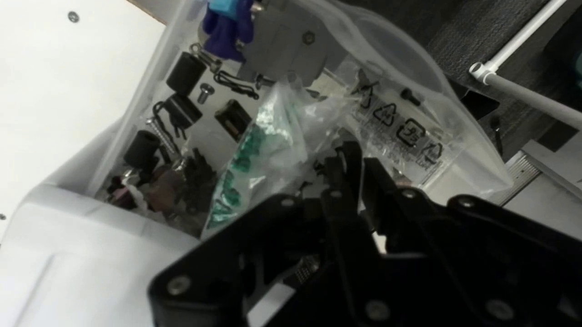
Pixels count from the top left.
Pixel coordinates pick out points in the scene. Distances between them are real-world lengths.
Straight-line distance, the spot at pixel (450, 37) to the spot at pixel (194, 116)?
Answer: Close to 42 inches.
Camera-to-spot at pixel (420, 79) range?
Answer: About 5 inches from the camera.
how far apart the spot at pixel (197, 278) and the spot at pixel (488, 167)
Answer: About 5 inches.
